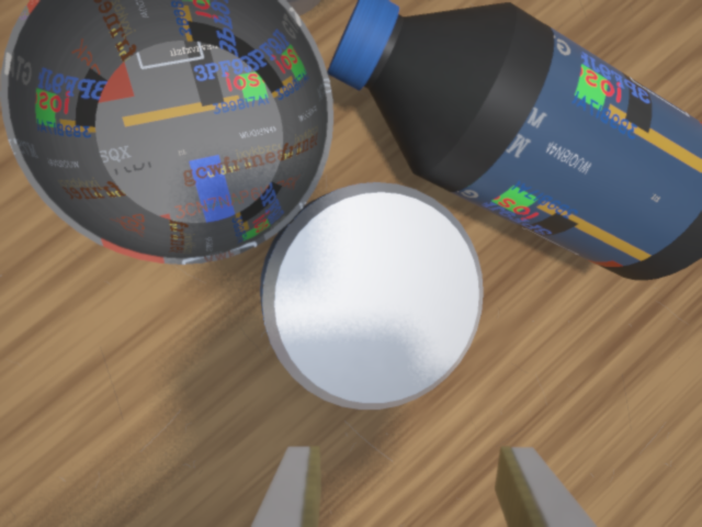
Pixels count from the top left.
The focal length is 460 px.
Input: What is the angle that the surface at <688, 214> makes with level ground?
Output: 22 degrees.
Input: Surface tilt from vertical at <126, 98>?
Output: 90 degrees.
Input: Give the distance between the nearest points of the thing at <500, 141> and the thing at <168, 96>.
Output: 0.5 centimetres.
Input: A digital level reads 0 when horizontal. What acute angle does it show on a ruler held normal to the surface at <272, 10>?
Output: 3 degrees.
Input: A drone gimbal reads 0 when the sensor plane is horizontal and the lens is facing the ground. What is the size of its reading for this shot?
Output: 14 degrees.
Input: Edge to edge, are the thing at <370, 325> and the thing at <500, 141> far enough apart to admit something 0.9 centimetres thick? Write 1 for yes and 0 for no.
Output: 0
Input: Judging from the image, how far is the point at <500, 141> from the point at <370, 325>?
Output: 7.6 centimetres.
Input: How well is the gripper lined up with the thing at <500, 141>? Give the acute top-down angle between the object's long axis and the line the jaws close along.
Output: 23 degrees.
